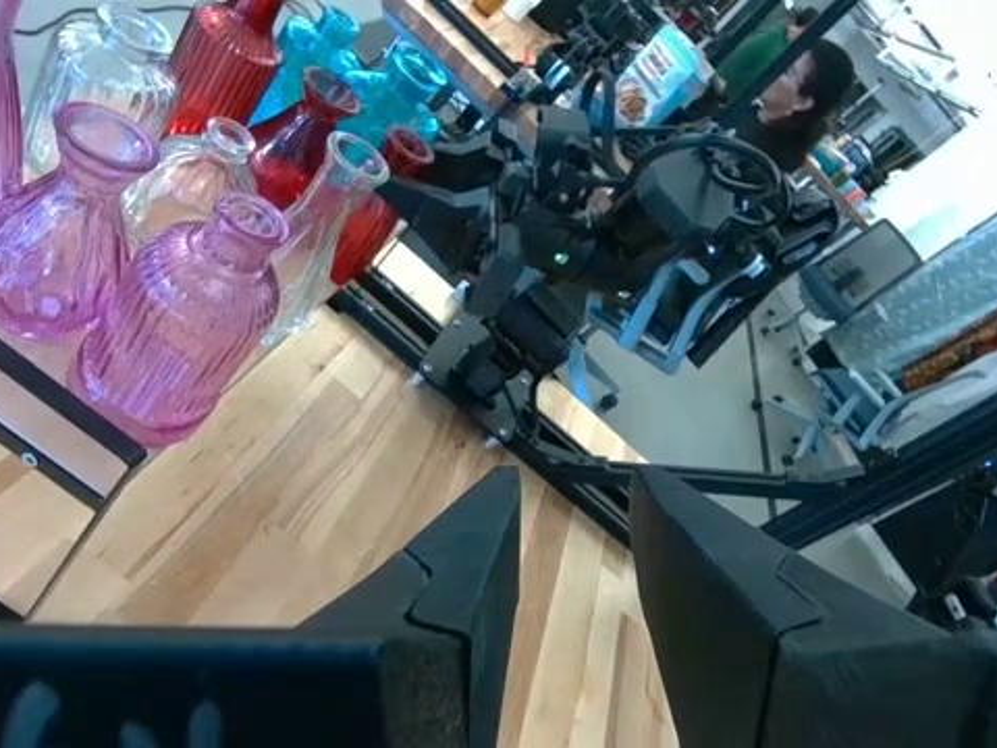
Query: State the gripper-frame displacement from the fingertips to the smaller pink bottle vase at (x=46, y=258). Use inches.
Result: 8.3 inches to the left; 0.3 inches up; 7.2 inches forward
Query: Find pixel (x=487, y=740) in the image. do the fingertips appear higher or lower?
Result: higher
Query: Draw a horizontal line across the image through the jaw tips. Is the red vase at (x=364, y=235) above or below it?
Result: above
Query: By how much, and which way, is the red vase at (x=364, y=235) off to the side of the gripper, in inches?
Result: 4.5 inches to the left
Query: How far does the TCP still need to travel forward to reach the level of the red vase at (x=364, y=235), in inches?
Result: 13.6 inches
